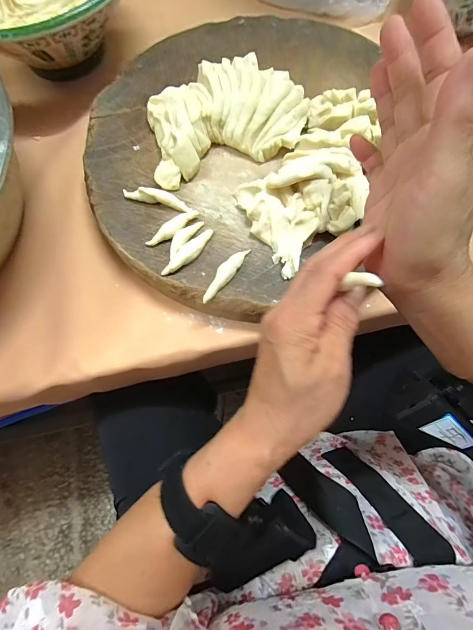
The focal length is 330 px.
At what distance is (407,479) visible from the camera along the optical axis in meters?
0.315

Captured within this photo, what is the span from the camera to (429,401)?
0.221 meters

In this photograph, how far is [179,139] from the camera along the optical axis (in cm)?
30.2

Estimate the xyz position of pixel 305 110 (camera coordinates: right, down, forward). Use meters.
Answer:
(0.067, -0.198, 0.319)

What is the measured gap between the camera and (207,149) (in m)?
0.324

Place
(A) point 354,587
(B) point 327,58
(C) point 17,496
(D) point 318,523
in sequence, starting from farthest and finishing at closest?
(C) point 17,496 > (B) point 327,58 > (D) point 318,523 > (A) point 354,587

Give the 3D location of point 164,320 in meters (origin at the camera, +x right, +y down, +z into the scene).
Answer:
(-0.070, 0.005, 0.319)

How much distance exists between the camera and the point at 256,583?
0.241m

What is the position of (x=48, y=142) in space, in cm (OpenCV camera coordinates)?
(-22.1, -20.4, 38.8)

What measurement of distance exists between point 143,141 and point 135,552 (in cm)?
35.5

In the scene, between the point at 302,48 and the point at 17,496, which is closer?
the point at 302,48

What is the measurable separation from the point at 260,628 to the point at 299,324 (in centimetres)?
16.6

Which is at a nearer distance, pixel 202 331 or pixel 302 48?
pixel 202 331

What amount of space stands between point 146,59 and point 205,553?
473 millimetres

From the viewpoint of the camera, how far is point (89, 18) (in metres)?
0.328

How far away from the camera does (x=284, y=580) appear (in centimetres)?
23.7

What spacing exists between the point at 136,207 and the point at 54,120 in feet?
0.671

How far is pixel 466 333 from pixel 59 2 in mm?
474

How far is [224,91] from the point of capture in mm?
312

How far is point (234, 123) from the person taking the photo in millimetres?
313

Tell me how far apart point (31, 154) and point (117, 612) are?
1.415 ft

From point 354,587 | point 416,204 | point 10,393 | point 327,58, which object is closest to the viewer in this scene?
point 416,204
